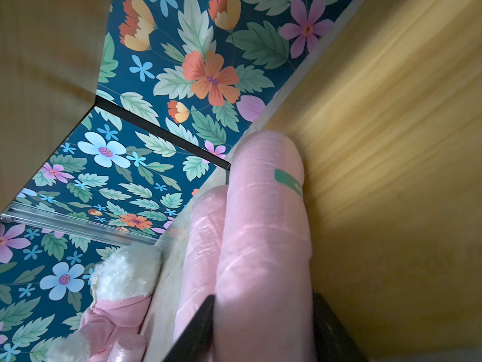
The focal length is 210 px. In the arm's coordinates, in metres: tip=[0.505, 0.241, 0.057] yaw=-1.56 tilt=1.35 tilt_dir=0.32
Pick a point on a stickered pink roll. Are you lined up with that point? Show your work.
Stickered pink roll: at (263, 229)
Where the gripper would land if it went straight down: (259, 305)
Gap right in the image: about 0.019 m
Gap up in the image: about 0.024 m
Image right, in the arm's axes = (cos(yaw), sin(yaw)) = (cos(-1.56), sin(-1.56)) = (0.011, -1.000)
Image up, in the arm's axes = (-sin(yaw), cos(yaw)) = (1.000, 0.011)
Move = gap right * image right + gap up * image up = 0.019 * (0.011, -1.000) + 0.024 * (1.000, 0.011) = (0.024, -0.019) m
New position = tip + move = (0.505, 0.241) + (0.024, -0.019) = (0.529, 0.222) m
Distance to move = sqrt(0.024^2 + (-0.019)^2) = 0.031 m
Lined up (within 0.02 m)? 0.031 >= 0.02, so no
